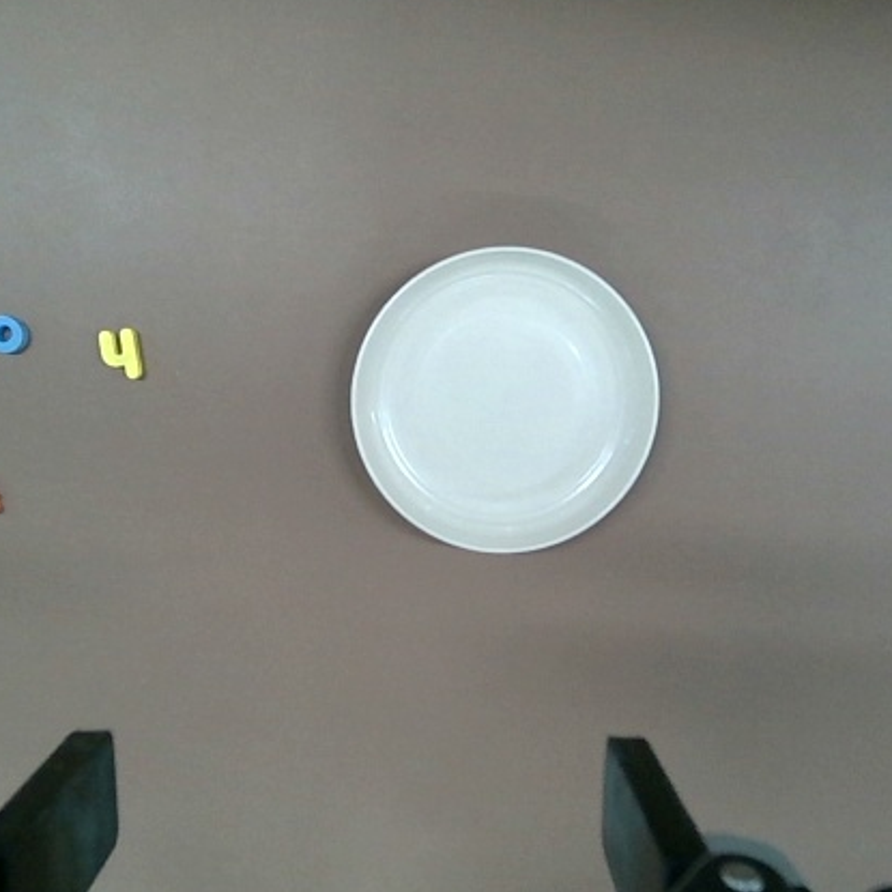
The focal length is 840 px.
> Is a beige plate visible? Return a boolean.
True
